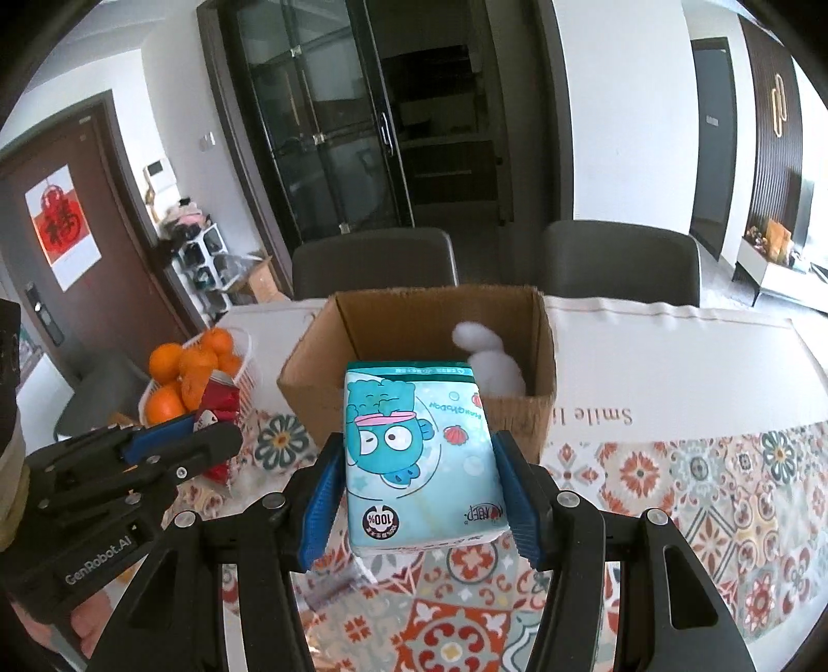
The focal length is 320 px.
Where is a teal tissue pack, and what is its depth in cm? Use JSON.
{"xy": [419, 455], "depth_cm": 9.8}
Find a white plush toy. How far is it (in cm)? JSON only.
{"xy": [492, 362], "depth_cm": 32.1}
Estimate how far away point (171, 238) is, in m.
1.32
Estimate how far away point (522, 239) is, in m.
1.50
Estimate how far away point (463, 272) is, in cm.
202.3
